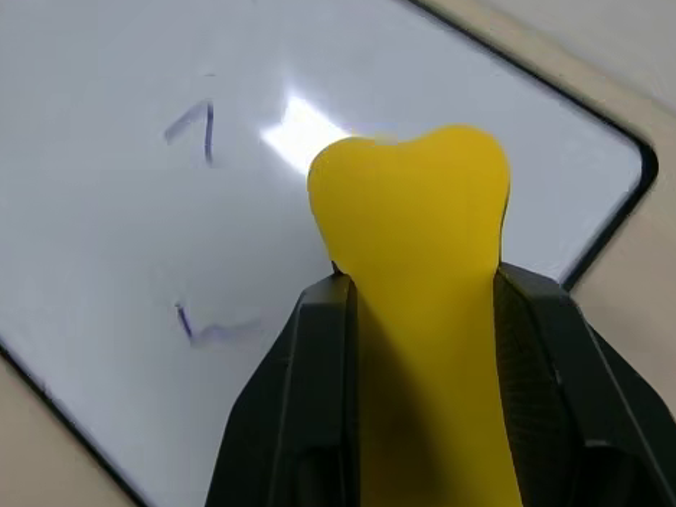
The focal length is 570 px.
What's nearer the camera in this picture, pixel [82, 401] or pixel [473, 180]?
Pixel [473, 180].
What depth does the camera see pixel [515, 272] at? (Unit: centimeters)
9.3cm.
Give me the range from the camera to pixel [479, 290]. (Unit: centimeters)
9.6cm.
